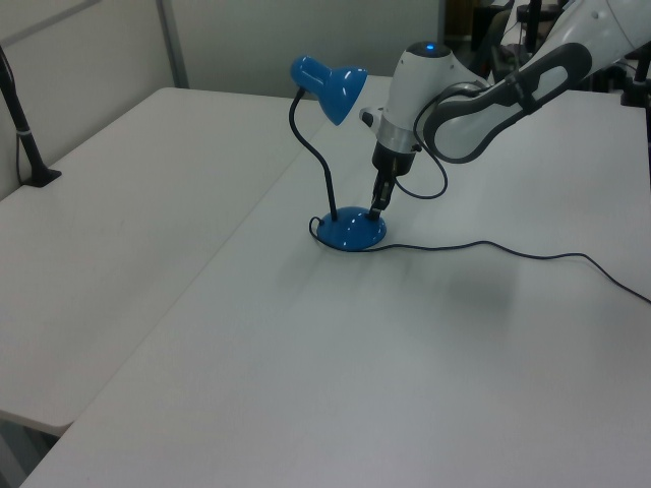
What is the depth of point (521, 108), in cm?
90.5
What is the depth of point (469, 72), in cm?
101.0
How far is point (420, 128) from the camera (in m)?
1.05
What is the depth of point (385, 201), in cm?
113.1
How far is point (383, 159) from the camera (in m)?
1.10
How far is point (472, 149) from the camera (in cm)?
94.7
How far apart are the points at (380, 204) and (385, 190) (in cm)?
3.1
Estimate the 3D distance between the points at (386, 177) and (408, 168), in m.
0.04
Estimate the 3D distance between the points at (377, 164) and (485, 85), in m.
0.23
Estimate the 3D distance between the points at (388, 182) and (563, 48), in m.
0.38
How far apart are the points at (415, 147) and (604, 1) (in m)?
0.36
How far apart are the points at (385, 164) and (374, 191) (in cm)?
7.8
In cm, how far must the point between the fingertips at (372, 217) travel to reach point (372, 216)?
1.8
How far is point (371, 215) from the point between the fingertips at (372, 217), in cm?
2.1
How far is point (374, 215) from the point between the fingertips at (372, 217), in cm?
2.2
